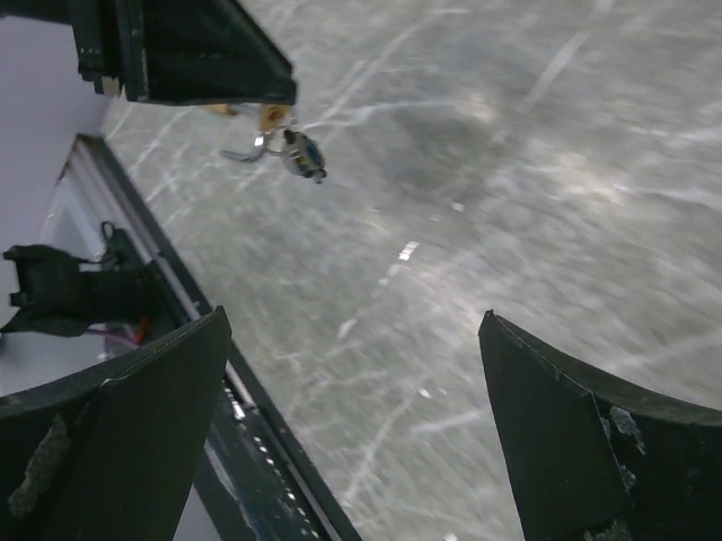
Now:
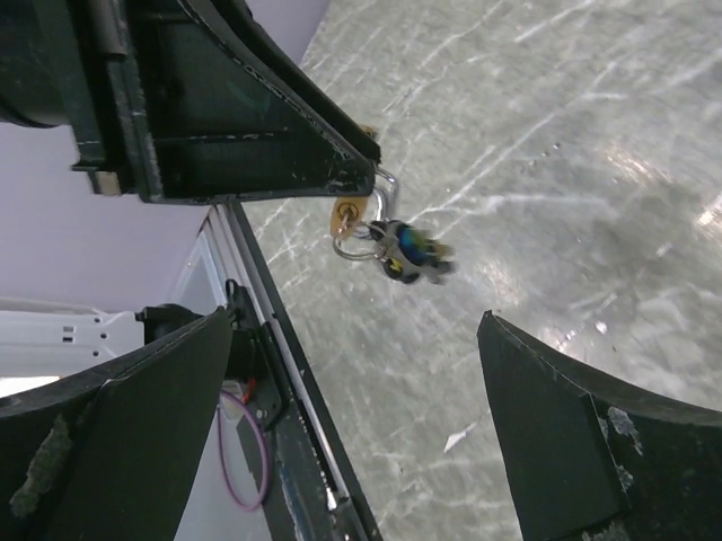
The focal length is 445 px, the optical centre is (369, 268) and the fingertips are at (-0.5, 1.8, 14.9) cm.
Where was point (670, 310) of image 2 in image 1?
[506, 184]
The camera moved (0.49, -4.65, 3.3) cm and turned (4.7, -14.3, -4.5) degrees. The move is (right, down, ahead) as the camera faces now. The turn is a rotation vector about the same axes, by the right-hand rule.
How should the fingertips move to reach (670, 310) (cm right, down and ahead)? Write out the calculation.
Same point in image 1: (506, 184)
Lens distortion: small
Without the rotation = (506, 184) rotated by (-4.7, 14.3, 4.5) degrees = (644, 230)
Shift in y = 230 - 310 = -80 px
Pixels from centre = 230 - 268 = -38 px
Depth = (focal length × move down - pixels from centre × move ahead) / shift = (445 × (-4.65) - (-38) × 3.3) / (-80) = (-2069.25 - (-125.4)) / (-80) = -1943.85 / (-80) = 24.3 cm
Right of the camera ≈ 16.7 cm
Down from the camera ≈ 2.3 cm
From the fingertips = (right, down, depth) - fingertips = (16.7, 2.3, 24.3) - (-0.5, 1.8, 14.9) = (17.2, 0.5, 9.4) cm
If I closed now, would that point be between the fingertips? no
